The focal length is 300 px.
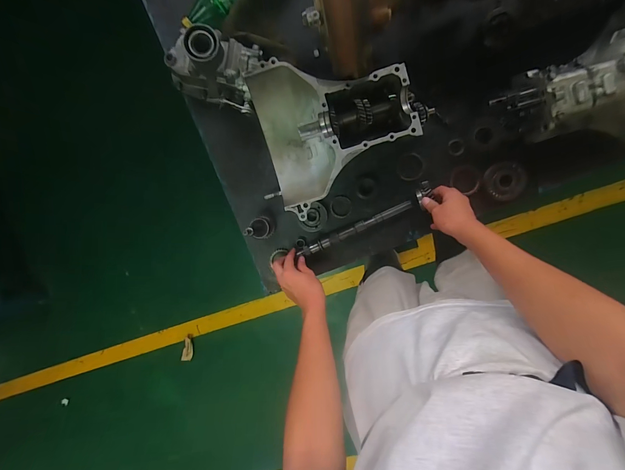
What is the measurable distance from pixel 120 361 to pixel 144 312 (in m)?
0.352

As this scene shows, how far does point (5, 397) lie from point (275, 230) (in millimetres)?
2316

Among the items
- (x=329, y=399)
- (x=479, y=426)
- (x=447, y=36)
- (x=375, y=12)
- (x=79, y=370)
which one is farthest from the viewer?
(x=79, y=370)

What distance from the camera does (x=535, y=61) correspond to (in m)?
0.645

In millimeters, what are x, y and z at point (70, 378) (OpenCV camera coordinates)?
(-1421, 838, 1785)

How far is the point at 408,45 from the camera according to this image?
0.669 metres

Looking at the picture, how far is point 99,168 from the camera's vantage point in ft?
5.941

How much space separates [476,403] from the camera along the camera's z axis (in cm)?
28.0

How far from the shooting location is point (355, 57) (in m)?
0.509

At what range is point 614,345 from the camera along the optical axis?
293 millimetres

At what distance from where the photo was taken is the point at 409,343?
0.425 meters

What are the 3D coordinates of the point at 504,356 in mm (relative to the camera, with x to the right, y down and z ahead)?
(223, 140, 353)

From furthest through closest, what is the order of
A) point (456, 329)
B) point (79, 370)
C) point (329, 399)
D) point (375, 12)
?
1. point (79, 370)
2. point (375, 12)
3. point (329, 399)
4. point (456, 329)

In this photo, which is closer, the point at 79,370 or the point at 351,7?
the point at 351,7

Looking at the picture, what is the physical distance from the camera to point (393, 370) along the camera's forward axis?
0.411m

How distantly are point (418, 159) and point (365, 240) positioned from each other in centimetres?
21.4

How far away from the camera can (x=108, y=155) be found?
1758mm

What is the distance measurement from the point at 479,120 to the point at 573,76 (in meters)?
0.151

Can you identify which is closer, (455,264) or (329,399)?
(329,399)

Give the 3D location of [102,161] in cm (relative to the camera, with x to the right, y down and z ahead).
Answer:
(-122.6, -42.8, 177.8)

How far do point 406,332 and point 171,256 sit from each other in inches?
61.63

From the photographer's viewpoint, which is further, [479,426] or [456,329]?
[456,329]

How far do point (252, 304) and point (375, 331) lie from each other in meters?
1.191
